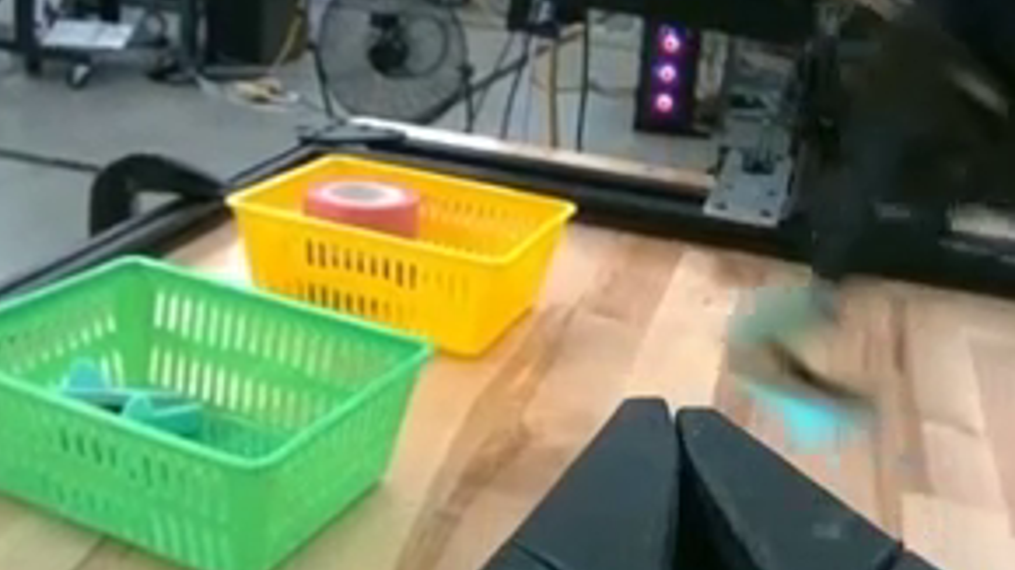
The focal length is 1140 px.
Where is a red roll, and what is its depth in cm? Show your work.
Position in the image: (362, 204)
Opposite edges: (310, 192), (419, 214)
Size in pixels = sqrt((419 - 310)^2 + (214 - 192)^2) = 111 px
Actual size ≈ 6.6 cm
Depth = focal length * actual size / size in pixels = 1140 * 6.6 / 111 = 67.8 cm
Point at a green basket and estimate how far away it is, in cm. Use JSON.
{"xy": [299, 379], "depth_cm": 52.0}
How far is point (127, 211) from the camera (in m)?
0.765
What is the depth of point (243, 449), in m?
0.511
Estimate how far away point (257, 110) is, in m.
3.913
